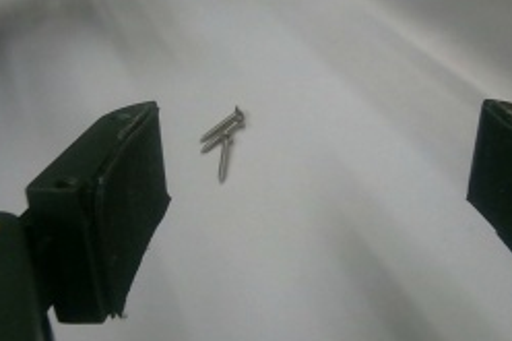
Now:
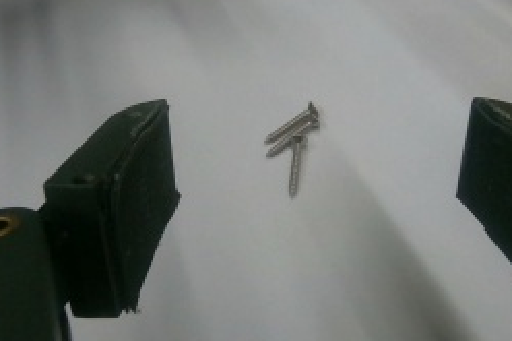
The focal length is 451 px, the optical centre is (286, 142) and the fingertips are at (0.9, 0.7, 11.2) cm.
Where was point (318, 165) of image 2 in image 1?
[245, 158]
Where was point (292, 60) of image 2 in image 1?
[221, 74]
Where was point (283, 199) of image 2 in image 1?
[214, 186]
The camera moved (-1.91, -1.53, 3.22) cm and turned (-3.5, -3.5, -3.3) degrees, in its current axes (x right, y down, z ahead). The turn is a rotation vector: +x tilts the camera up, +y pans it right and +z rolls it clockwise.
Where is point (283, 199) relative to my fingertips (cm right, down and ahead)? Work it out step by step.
Match in image 1: (214, 186)
Lens distortion: small
Without the rotation = (214, 186) rotated by (3.5, 3.5, 3.3) degrees = (241, 155)
Disparity in y = 155 − 199 = -44 px
Pixels from centre = 155 − 142 = 13 px
Depth = (focal length × move down − pixels from centre × move ahead) ÷ disparity = (451 × (-1.53) − 13 × 3.22) ÷ (-44) = (-690.03 − 41.86) ÷ (-44) = -731.89 ÷ (-44) = 16.6 cm
Right of the camera = (x − centre x) × depth ÷ focal length = (283 − 286) × 16.6 ÷ 451 = -0.1 cm
Down from the camera = (y − centre y) × depth ÷ focal length = (199 − 142) × 16.6 ÷ 451 = 2.1 cm
From the fingertips = (right, down, depth) − fingertips = (-0.1, 2.1, 16.6) − (0.9, 0.7, 11.2) = (-1.0, 1.4, 5.4) cm
If I closed now, would that point be between the fingertips? no
